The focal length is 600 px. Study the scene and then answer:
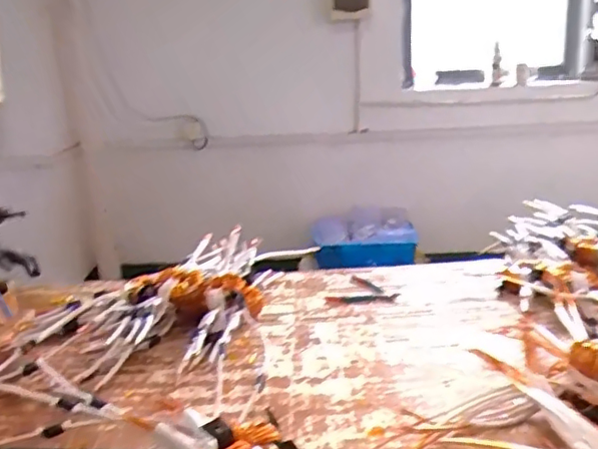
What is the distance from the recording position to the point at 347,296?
1.242 m

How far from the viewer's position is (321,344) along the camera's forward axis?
3.403 feet

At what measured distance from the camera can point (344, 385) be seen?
907 millimetres

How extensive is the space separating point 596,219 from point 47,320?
1.153 meters

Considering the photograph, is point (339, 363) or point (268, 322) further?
point (268, 322)

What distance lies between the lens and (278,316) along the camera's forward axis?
1.162m

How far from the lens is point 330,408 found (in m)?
0.858

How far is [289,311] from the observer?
1181 mm

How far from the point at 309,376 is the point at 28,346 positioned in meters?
0.475

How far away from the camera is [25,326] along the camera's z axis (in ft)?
3.598

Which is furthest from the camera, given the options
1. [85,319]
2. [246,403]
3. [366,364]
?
[85,319]

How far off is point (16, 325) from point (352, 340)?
613mm

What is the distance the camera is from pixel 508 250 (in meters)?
1.323

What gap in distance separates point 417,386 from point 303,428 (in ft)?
0.647

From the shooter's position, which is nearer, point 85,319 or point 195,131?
point 85,319

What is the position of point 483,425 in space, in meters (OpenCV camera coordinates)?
(0.241, 0.262, 0.780)

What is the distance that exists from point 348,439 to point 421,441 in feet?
0.310

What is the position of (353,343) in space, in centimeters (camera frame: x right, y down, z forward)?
(9.4, 20.7, 103.9)

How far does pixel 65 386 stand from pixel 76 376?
0.114ft

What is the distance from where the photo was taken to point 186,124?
9.425 ft

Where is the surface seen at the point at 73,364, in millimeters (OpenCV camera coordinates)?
(-382, 237, 1012)

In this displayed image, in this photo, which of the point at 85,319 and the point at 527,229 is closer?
the point at 85,319

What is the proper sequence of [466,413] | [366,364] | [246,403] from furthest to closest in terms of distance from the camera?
[366,364] > [246,403] > [466,413]
